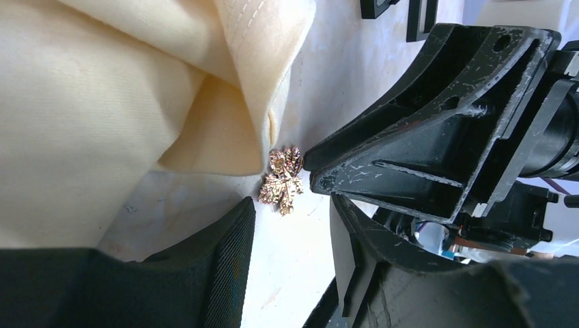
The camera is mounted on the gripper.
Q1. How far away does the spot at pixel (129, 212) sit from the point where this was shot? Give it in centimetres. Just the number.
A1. 10.3

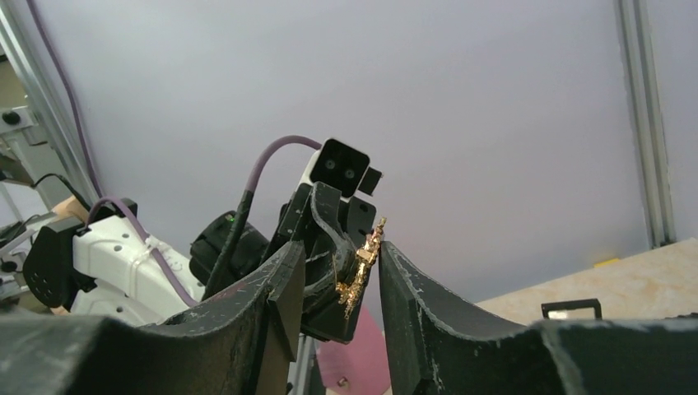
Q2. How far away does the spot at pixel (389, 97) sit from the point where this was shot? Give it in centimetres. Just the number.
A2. 64.5

